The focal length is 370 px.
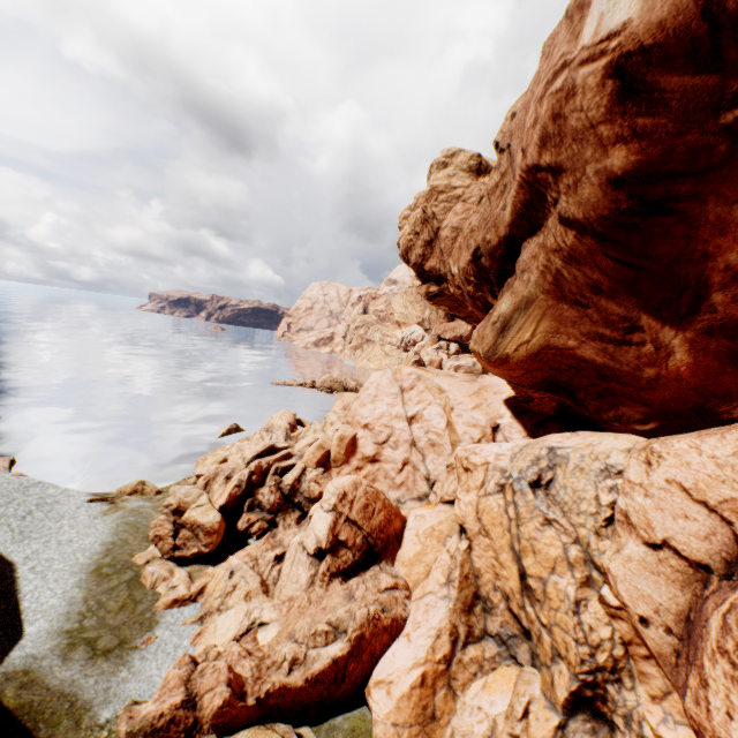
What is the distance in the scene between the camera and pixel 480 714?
11305 millimetres

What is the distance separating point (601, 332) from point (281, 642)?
14.1m

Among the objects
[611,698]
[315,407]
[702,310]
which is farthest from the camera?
[315,407]

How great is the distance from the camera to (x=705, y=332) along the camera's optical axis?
902 cm

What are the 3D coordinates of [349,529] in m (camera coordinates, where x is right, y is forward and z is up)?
(-0.78, 15.21, -6.63)

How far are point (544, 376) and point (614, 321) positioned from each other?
3.43 m

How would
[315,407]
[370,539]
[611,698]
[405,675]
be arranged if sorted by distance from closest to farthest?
[611,698] < [405,675] < [370,539] < [315,407]

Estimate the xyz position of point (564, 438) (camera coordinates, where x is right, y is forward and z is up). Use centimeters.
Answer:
(665, 1255, -237)

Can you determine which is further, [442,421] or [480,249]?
[442,421]

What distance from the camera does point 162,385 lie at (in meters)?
52.6

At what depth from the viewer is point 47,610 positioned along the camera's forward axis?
13.5 meters

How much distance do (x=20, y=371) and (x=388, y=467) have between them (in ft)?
183

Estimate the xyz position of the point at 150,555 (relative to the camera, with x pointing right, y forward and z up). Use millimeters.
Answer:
(-10067, 17000, -8580)

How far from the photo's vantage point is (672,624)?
845cm

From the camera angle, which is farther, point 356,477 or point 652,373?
point 356,477

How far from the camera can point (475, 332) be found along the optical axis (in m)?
15.0

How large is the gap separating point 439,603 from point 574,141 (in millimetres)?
14836

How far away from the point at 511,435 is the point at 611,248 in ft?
31.2

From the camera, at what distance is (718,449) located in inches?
340

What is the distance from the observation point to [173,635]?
1380cm

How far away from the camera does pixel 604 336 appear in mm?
10539

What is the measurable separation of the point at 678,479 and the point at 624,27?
32.7 feet
